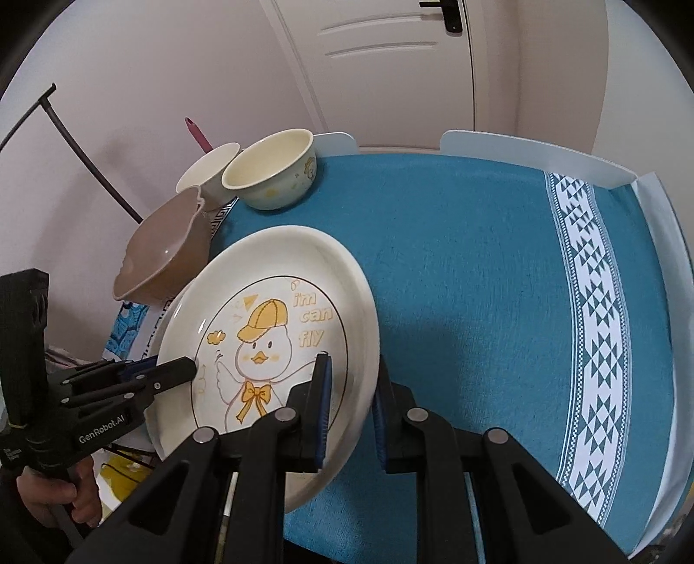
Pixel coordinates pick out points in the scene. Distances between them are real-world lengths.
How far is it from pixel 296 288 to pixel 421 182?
176 millimetres

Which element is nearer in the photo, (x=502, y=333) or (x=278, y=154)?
(x=502, y=333)

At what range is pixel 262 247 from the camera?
7.03 inches

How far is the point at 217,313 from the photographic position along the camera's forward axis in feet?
0.600

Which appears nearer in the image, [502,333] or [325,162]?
[502,333]

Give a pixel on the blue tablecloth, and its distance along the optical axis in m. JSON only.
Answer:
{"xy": [455, 269], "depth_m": 0.204}

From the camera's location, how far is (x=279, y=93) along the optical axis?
0.922m

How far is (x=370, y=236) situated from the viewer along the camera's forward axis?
0.790 feet

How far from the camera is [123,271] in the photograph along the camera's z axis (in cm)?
25.6

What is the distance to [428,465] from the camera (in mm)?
56

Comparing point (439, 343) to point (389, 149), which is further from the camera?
point (389, 149)

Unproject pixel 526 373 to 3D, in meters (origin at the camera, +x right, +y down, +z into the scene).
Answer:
(0.127, 0.054, 0.154)

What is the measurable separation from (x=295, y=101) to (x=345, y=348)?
1344 millimetres

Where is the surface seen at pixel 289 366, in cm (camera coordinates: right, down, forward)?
(-3.5, 4.1, 15.3)

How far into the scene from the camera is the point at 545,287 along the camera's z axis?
0.173 meters

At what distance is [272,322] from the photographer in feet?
0.553

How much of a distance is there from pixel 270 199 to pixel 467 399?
0.263 m

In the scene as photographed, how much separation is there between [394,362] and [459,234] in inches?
4.86
